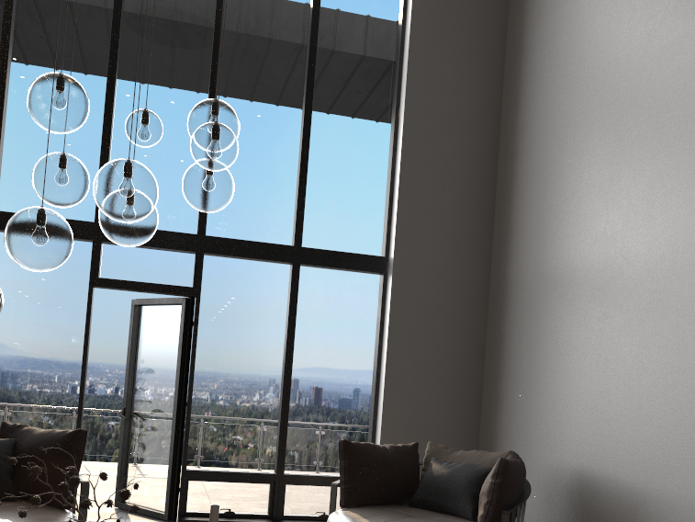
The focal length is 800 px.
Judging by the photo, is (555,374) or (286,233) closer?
(555,374)

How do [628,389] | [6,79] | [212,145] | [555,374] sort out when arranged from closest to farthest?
[212,145] < [628,389] < [555,374] < [6,79]

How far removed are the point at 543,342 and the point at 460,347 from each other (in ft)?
3.92

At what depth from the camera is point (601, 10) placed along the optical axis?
6148 mm

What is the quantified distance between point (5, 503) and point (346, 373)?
333cm

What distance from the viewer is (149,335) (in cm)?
749

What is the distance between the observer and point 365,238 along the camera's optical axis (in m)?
7.62

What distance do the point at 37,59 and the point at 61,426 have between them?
312 centimetres

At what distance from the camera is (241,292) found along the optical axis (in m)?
7.28

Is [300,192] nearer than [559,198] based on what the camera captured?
No

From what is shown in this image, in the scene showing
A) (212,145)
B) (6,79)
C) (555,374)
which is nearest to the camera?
(212,145)

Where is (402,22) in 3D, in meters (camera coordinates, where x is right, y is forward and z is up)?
(0.52, 7.88, 2.22)

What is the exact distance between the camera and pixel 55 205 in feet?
11.8

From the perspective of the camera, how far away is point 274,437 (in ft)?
23.5

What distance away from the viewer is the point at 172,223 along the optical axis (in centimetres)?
723

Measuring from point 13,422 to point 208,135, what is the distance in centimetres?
458

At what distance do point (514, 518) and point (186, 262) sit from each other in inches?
145

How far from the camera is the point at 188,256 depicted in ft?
23.7

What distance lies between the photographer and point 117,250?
23.2 ft

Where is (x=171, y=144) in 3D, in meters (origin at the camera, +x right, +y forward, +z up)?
(-1.55, 7.32, 1.01)

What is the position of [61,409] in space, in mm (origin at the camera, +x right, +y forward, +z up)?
(-2422, 6788, -1259)

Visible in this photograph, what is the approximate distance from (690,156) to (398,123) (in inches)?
132
